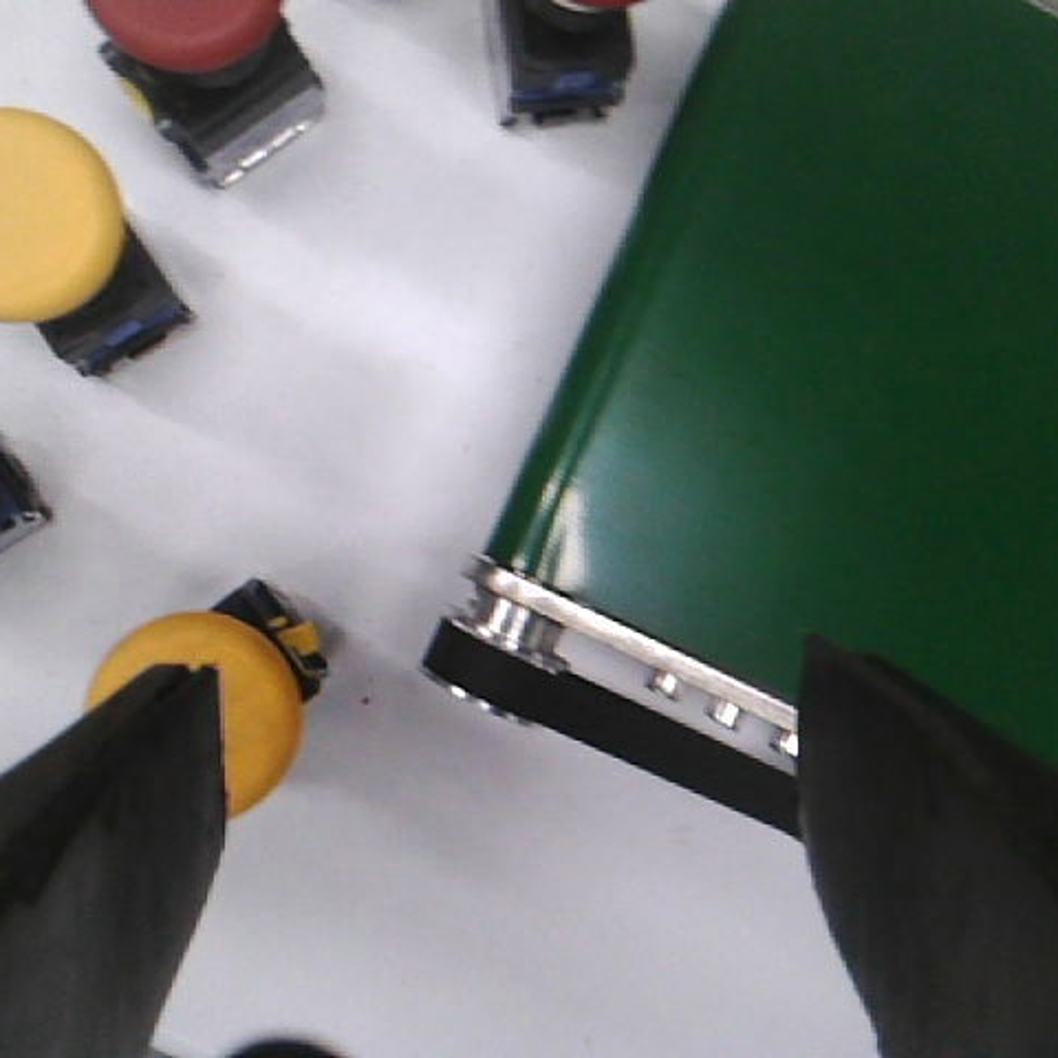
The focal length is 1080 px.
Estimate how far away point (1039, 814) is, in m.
0.080
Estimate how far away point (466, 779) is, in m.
0.278
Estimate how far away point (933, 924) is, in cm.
9.0
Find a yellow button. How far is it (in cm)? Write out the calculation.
Position in the image: (9, 203)
Endpoints: (13, 109), (13, 320)
Apparent size = 320 − 109 = 211 px
True size ≈ 3.8 cm
Depth = focal length × true size / apparent size = 1080 × 3.8 / 211 = 19.5 cm
